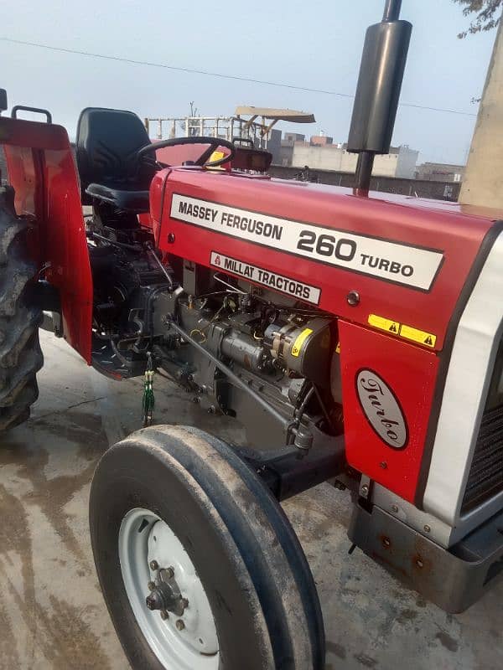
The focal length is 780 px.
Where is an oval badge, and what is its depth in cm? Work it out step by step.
Position in the image: (381, 409)
Endpoints: (361, 369), (402, 448)
Size in the image = √((402 - 361)² + (448 - 369)²) = 89 px
Physical size ≈ 24.7 cm
Depth = focal length · physical size / size in the image = 780 · 24.7 / 89 = 216.5 cm
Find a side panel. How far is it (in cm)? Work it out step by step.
Position in the image: (322, 241)
Endpoints: (151, 201), (465, 279)
Size in the image = √((465 - 151)² + (279 - 201)²) = 324 px
Physical size ≈ 94.9 cm
Depth = focal length · physical size / size in the image = 780 · 94.9 / 324 = 228.5 cm
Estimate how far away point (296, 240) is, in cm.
238.1
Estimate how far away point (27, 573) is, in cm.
278.6
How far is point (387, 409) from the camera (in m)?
2.159
